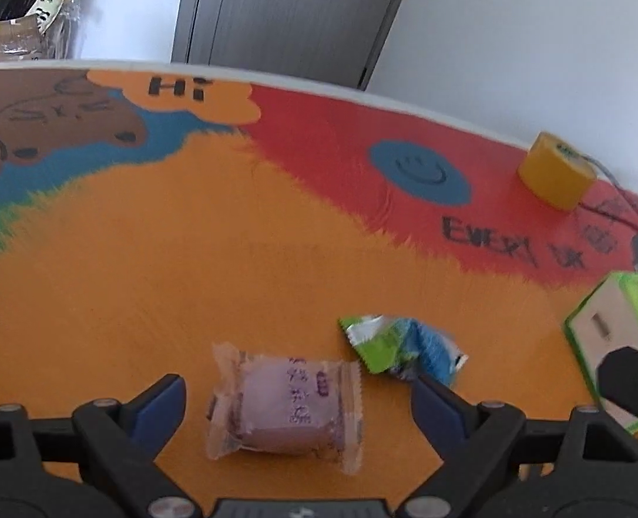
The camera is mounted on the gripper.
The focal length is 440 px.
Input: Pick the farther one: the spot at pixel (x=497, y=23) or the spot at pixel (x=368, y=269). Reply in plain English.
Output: That would be the spot at pixel (x=497, y=23).
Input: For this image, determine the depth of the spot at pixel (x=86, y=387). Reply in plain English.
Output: Maybe 156 millimeters.
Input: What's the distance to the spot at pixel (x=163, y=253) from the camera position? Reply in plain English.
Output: About 218 millimeters from the camera.
